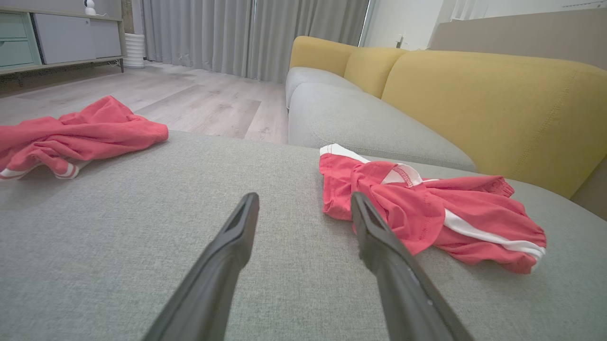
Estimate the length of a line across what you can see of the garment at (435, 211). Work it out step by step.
Actual size ≈ 23.0 cm
Opposite edges: (323, 189), (543, 232)
Apparent size = √((543 - 323)² + (232 - 189)²) = 224 px
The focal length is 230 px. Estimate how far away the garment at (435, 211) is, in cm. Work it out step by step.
Distance = focal length · actual size / apparent size = 230 · 23.0 / 224 = 23.6 cm
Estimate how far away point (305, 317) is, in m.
0.166
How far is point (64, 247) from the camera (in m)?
0.174
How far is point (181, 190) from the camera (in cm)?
25.7
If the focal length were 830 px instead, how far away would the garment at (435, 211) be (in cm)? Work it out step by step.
Distance = focal length · actual size / apparent size = 830 · 23.0 / 224 = 85.2 cm
